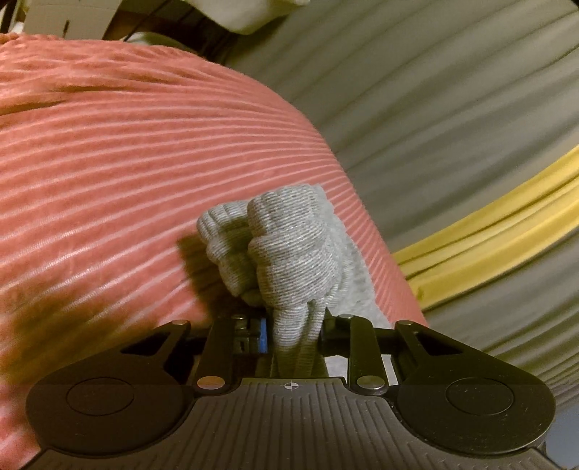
Estimate the camera's range to the point at (x=67, y=191).
A) 7.1 centimetres
B) 10.8 centimetres
Answer:
B
Estimate the camera's range to the point at (x=248, y=138).
A) 56.9 centimetres
B) 81.7 centimetres
C) 39.6 centimetres
D) 27.5 centimetres
Answer:
D
Estimate the camera's range to the point at (x=139, y=146).
A) 16.1 centimetres
B) 8.3 centimetres
Answer:
A
